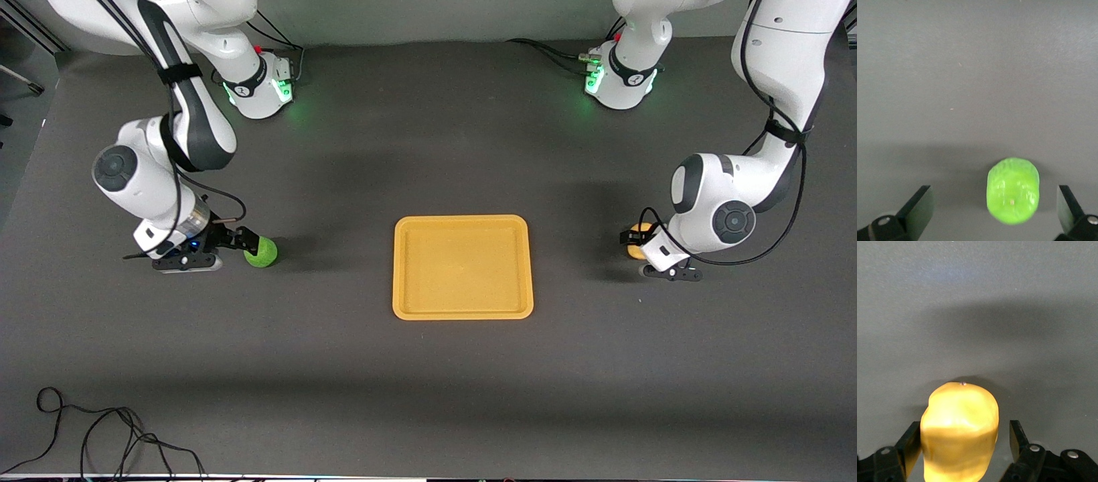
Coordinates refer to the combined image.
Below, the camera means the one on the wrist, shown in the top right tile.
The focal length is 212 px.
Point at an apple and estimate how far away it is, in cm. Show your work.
Position in the image: (1013, 190)
Edges: (1012, 157), (1012, 224)
Apparent span = 224 − 157 = 67 px
True span ≈ 8.0 cm
Depth = focal length × true span ÷ apparent span = 212 × 8.0 ÷ 67 = 25.3 cm
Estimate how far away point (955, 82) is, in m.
0.296
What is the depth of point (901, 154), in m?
0.309
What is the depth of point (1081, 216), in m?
0.109
